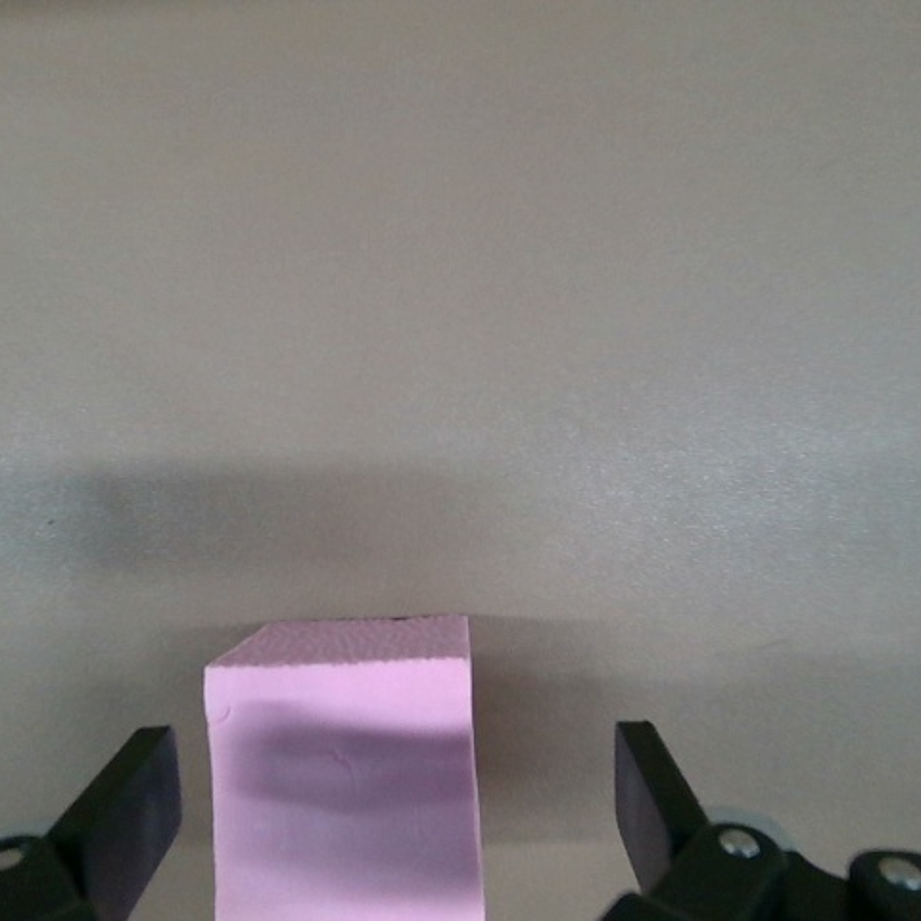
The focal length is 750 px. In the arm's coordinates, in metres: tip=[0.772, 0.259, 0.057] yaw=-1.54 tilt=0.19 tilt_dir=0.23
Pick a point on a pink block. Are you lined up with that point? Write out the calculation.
Pink block: pixel (344, 770)
Where the gripper would land: (398, 733)
Error right in the picture: about -0.011 m
Error up in the picture: about -0.006 m
Picture right, in the arm's axes = (cos(yaw), sin(yaw)) = (cos(-1.54), sin(-1.54)) = (0.031, -1.000)
Picture up, in the arm's axes = (-sin(yaw), cos(yaw)) = (1.000, 0.031)
Move = error right * picture right + error up * picture up = -0.011 * (0.031, -1.000) + (-0.006) * (1.000, 0.031) = (-0.006, 0.011) m
Goal = tip + move = (0.772, 0.259) + (-0.006, 0.011) = (0.766, 0.270) m
Distance to move = sqrt((-0.006)^2 + 0.011^2) = 0.013 m
Lined up (within 0.02 m)? 0.013 < 0.02, so yes
